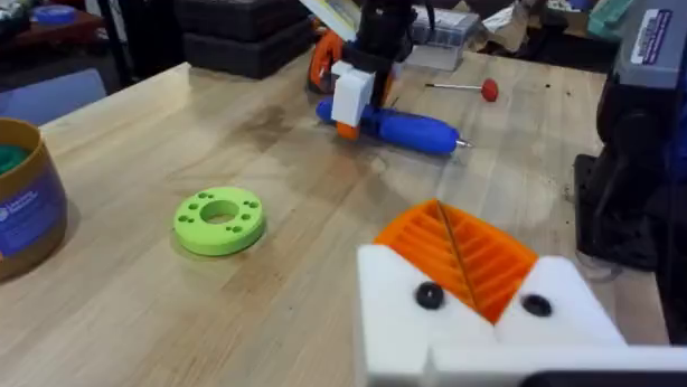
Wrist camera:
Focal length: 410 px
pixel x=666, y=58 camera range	0.35 metres
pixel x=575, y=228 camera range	0.44 metres
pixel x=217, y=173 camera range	0.50 metres
